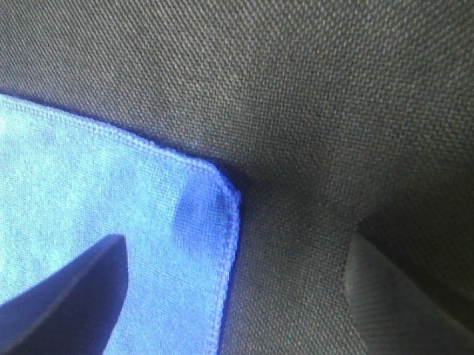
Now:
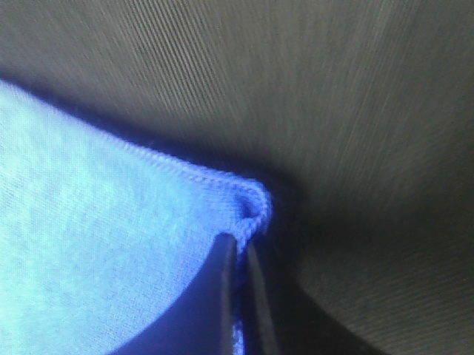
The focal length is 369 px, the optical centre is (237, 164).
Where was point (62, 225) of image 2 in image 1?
out of view
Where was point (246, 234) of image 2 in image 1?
moved
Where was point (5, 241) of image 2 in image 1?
out of view
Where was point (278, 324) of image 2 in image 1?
on the gripper
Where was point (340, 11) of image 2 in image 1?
out of view
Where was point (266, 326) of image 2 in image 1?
on the gripper
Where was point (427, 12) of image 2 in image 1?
out of view
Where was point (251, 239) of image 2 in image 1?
on the gripper
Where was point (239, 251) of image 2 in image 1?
on the gripper
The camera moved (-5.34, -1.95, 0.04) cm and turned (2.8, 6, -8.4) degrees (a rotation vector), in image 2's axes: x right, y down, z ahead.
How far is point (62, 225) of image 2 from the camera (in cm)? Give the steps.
Same point in image 1: out of view, so can't triangulate
Depth ≈ 14.9 cm
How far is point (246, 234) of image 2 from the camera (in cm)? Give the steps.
Same point in image 1: it moved, so can't triangulate
Depth ≈ 11.7 cm
